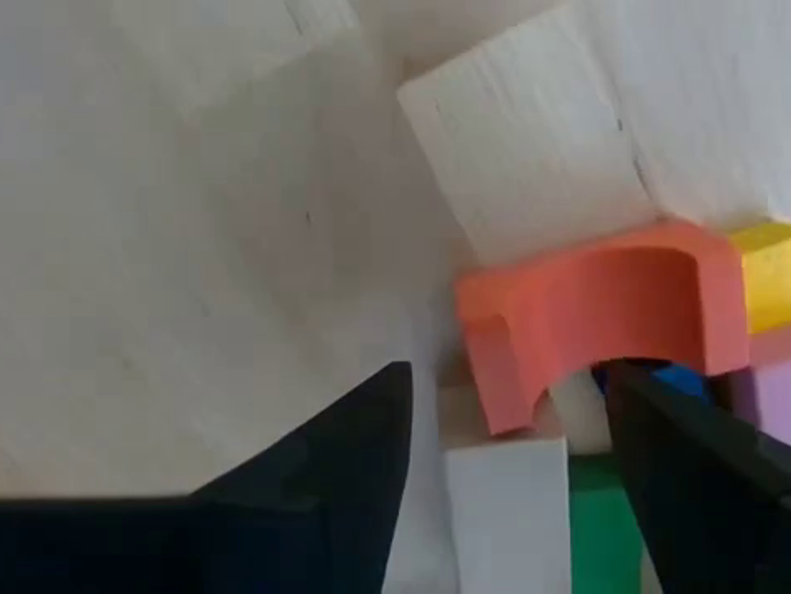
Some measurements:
<question>Based on this wrist cam shot, is the orange arch block seen at [599, 314] left of where the TCP is now? (Y/N)</question>
<answer>N.</answer>
<question>Compute the distance along the gripper's forward axis from the finger tips to the orange arch block seen at [599, 314].</question>
<answer>Approx. 0.025 m.</answer>
